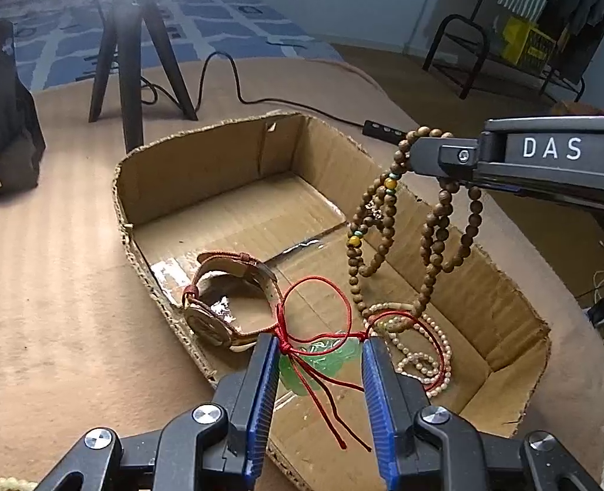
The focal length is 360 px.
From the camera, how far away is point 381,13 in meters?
1.627

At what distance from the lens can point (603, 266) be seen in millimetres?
951

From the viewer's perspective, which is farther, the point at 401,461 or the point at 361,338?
the point at 361,338

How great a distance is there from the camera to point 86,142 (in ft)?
1.029

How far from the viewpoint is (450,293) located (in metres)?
0.242

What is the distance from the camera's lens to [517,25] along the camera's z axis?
1.479 m

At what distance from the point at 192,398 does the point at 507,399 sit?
18.1 centimetres

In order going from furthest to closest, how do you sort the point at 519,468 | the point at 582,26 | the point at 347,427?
the point at 582,26 → the point at 347,427 → the point at 519,468

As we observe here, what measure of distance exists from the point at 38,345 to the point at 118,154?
0.199m

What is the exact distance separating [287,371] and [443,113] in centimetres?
144.8

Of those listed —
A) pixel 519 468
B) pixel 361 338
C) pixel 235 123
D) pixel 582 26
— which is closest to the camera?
pixel 519 468

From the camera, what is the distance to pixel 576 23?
1.307m

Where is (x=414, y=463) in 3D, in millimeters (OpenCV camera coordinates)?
(24, 47, 65)

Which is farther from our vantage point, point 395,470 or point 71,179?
point 71,179

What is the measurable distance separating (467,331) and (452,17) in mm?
1822

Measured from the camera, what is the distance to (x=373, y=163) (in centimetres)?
26.2

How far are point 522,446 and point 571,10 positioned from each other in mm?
2334

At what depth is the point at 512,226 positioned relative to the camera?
1.234 feet

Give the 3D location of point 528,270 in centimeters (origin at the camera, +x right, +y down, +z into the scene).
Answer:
(23.4, 2.5, 32.3)

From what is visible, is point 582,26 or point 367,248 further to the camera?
point 582,26

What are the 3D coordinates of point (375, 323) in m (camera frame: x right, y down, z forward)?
(0.049, 0.052, 0.235)

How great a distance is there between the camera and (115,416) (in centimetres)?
16.7

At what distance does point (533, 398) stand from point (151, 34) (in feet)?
1.479
